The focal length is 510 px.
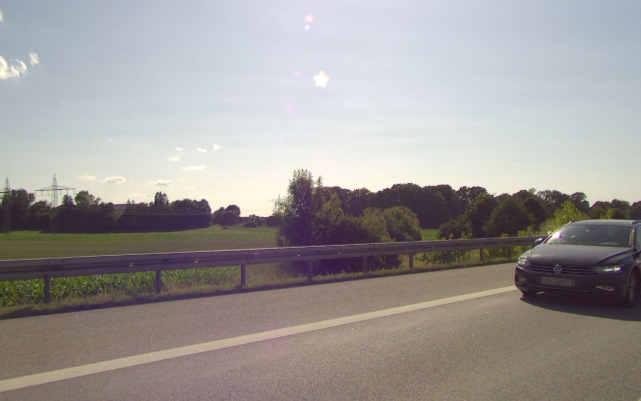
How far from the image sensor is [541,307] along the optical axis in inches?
337

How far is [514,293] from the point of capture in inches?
396

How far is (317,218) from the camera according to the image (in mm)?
46103

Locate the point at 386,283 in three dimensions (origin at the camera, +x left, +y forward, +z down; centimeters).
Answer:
(-137, 1090, 169)

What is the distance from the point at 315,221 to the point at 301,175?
388 cm

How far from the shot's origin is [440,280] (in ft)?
38.5

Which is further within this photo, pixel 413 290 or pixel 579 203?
pixel 579 203

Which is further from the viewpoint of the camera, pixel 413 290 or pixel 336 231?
pixel 336 231

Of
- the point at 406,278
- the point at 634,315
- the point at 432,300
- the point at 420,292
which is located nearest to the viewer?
the point at 634,315

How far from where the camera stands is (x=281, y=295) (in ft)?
29.9

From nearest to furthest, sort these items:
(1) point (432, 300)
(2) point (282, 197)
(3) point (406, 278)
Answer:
(1) point (432, 300) < (3) point (406, 278) < (2) point (282, 197)

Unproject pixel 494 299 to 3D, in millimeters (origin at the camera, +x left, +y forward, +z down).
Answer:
(-3019, 9297, 1670)

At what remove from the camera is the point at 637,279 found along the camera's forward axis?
9.28 metres

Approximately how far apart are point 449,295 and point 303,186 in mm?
32984

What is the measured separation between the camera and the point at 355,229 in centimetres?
4315

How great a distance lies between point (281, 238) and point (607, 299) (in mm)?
34635

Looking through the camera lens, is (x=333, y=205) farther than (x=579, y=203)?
Yes

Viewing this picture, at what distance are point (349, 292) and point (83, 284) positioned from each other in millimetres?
17148

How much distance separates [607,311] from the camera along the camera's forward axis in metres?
8.42

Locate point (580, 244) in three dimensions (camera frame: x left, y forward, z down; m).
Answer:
(-4.69, 9.86, 0.79)

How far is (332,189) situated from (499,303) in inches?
1524

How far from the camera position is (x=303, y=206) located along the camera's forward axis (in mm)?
42059

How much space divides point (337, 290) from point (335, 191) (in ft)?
123
